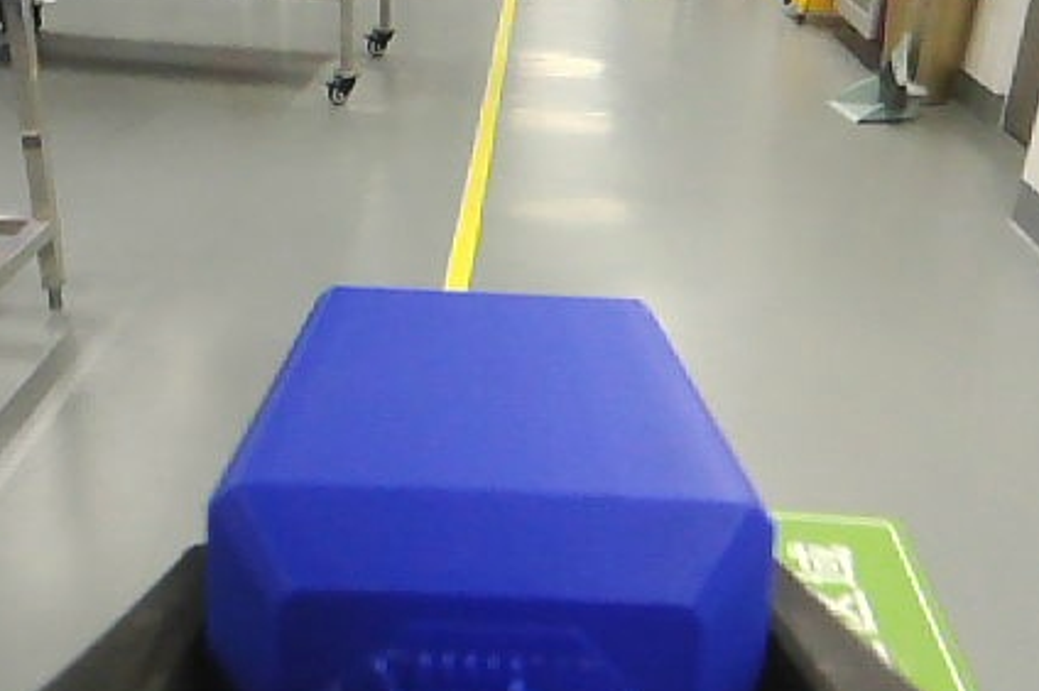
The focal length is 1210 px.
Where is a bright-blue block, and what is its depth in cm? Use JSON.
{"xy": [488, 501], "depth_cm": 10.6}
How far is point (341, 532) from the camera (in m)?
0.098
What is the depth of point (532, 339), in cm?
13.6
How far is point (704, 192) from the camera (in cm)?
336.2
